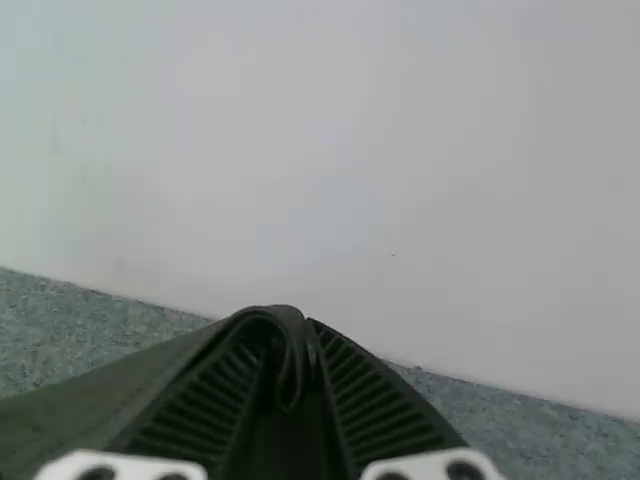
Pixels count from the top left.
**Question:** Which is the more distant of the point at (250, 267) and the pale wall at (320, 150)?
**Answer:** point at (250, 267)

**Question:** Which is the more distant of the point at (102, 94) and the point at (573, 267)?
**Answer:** point at (573, 267)

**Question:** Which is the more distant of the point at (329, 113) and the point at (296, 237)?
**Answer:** point at (296, 237)

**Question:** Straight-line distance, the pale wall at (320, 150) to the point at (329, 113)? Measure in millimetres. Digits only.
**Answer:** 30

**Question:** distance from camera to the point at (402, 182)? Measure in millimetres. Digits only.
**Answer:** 363

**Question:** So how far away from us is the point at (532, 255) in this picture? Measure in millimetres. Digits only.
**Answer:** 393

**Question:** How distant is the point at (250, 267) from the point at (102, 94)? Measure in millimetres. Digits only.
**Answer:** 188

